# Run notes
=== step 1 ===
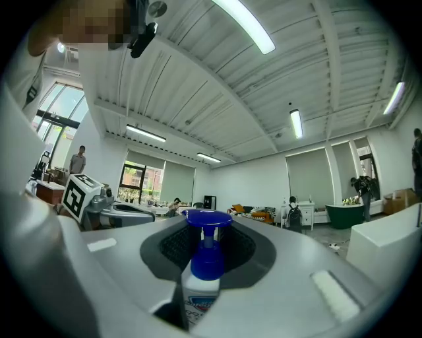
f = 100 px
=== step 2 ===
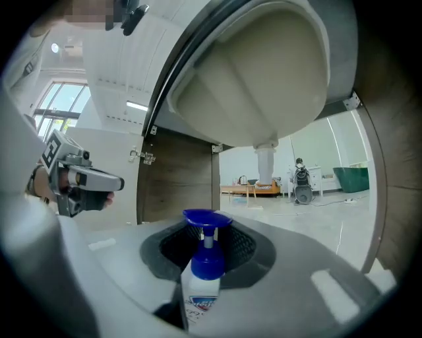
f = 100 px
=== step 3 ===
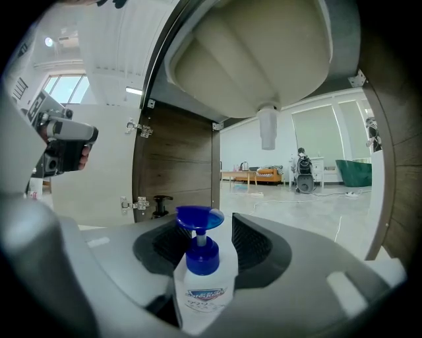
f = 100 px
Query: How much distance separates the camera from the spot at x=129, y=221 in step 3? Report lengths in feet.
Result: 0.9 ft from the camera.
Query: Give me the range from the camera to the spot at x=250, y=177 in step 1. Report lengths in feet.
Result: Maybe 14.0 ft.
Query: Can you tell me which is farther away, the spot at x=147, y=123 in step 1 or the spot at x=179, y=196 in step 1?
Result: The spot at x=179, y=196 in step 1.
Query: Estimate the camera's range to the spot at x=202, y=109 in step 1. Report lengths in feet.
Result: I'd estimate 6.9 ft.
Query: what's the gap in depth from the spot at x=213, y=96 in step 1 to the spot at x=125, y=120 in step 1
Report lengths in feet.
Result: 1.9 ft.
